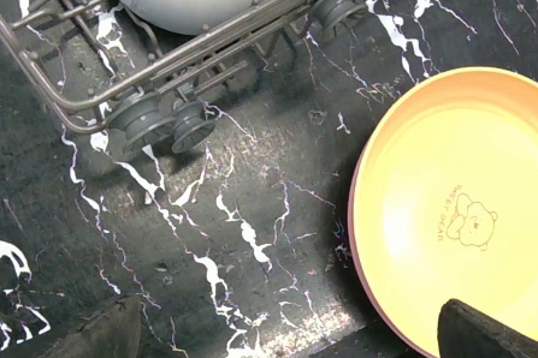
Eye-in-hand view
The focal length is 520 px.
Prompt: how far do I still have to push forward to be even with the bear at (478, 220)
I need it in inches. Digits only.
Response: 6.5

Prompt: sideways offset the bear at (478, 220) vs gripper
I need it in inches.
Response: right by 5.2

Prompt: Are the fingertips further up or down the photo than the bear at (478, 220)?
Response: down

